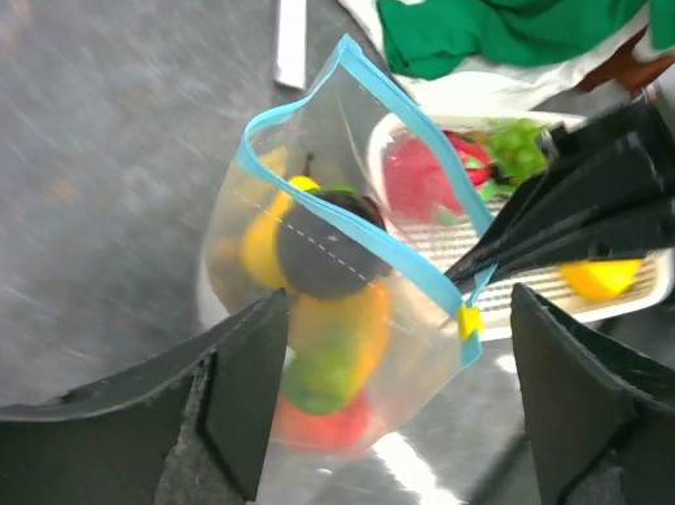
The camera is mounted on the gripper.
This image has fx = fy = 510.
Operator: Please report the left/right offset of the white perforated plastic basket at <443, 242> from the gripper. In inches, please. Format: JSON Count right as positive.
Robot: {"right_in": 1.8}
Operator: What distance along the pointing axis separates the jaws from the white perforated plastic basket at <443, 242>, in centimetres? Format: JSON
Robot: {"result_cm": 26.8}
